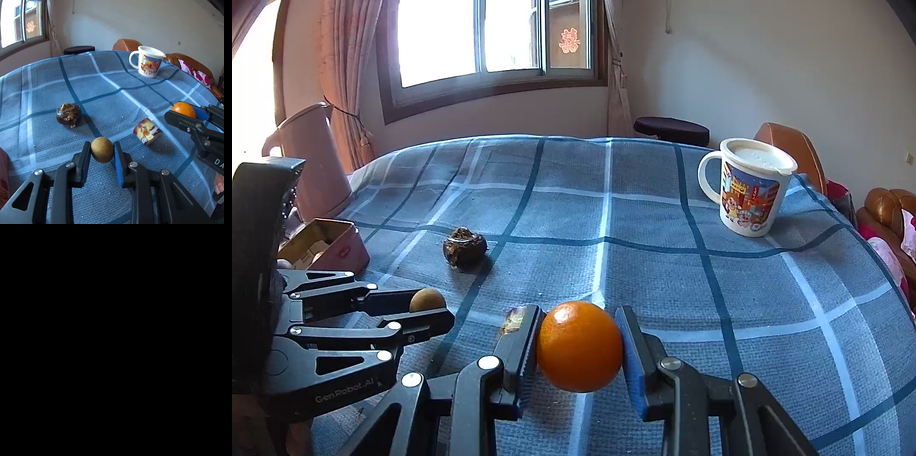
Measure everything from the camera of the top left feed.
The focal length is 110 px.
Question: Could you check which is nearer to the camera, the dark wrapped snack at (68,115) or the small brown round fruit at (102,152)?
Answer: small brown round fruit

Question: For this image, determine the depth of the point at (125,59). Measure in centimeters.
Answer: 36.5

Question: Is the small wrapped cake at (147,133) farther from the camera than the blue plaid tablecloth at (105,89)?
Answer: No

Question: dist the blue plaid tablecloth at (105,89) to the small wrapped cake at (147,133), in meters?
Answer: 0.154

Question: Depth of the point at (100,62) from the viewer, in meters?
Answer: 0.322

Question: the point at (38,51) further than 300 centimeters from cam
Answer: No

